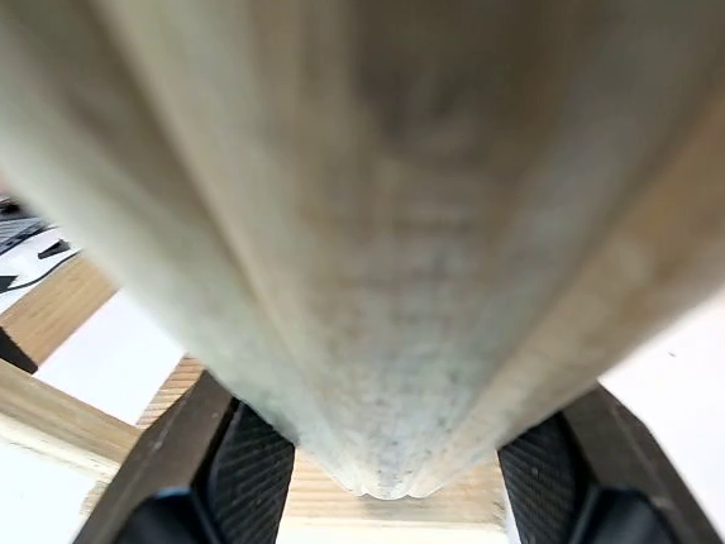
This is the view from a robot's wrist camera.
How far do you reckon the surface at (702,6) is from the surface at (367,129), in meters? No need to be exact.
0.03 meters.
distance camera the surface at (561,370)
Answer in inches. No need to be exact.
2 inches.
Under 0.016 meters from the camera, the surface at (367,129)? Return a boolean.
False
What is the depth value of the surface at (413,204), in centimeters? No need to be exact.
4 centimeters.
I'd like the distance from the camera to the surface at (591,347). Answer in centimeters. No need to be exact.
5 centimeters.
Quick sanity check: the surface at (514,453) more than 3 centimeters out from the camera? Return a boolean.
True
